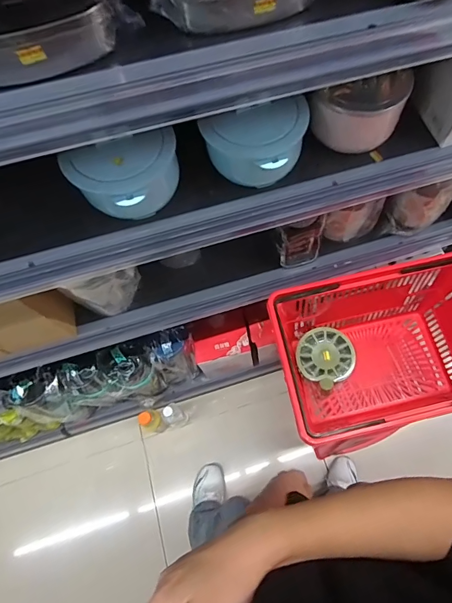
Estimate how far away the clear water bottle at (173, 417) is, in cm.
130.1
